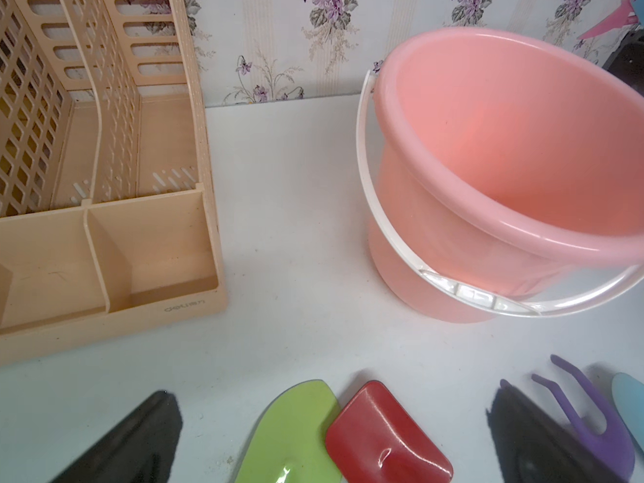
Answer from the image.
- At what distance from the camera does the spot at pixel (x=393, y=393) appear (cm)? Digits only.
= 28.9
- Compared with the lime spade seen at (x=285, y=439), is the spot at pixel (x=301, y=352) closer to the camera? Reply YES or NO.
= NO
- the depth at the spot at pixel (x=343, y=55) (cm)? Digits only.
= 48.9
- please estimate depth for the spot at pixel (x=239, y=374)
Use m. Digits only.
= 0.288
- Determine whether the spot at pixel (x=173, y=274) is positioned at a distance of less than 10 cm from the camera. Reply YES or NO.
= NO
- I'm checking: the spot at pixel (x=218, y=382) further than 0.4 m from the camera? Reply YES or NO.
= NO
